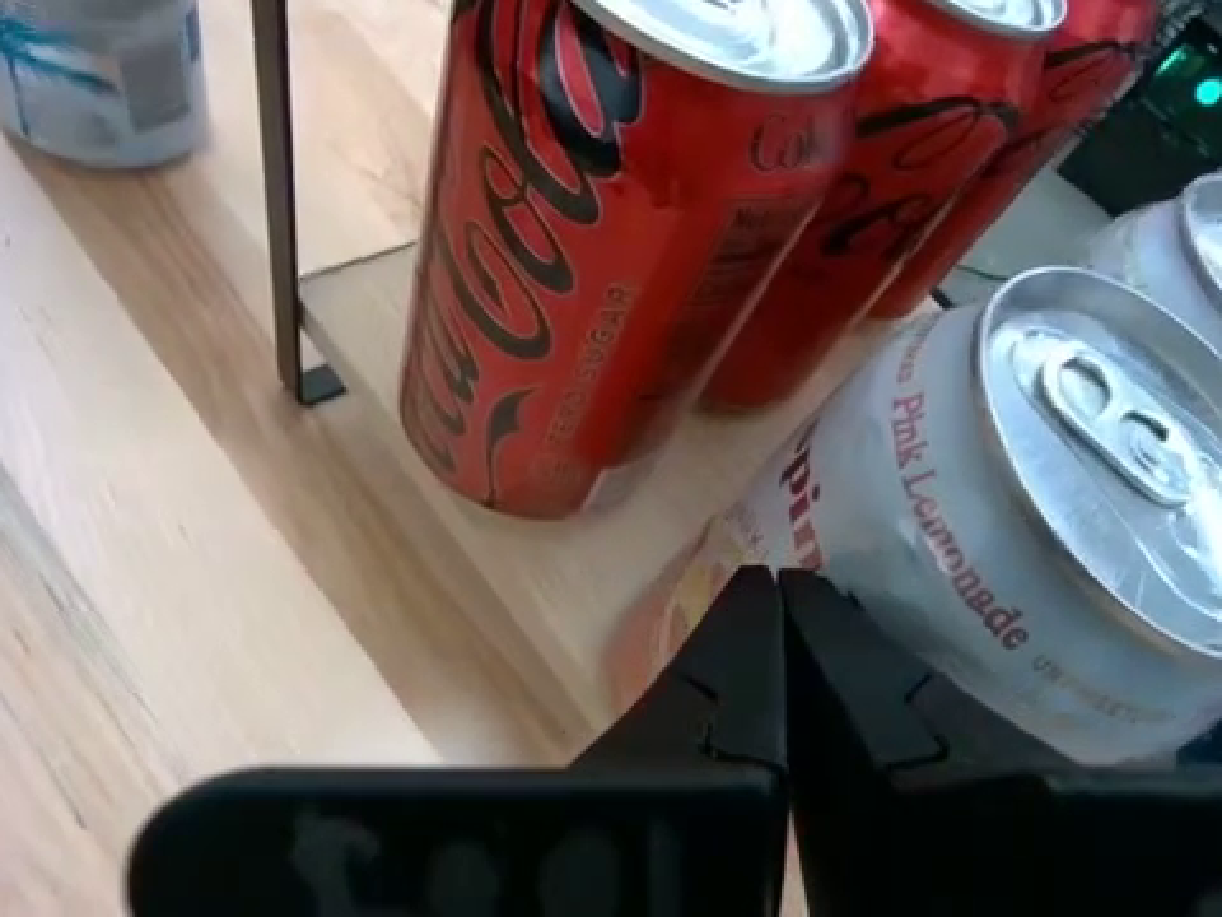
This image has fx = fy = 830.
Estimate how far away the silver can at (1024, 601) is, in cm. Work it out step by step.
Actual size ≈ 5.9 cm
Edge pixels: (828, 404), (1170, 747)
Apparent size = √((1170 − 828)² + (747 − 404)²) = 484 px
Depth = focal length × actual size ÷ apparent size = 830 × 5.9 ÷ 484 = 10.1 cm
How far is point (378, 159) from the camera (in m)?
0.298
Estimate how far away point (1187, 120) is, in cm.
205.1
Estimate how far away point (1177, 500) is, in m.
0.101
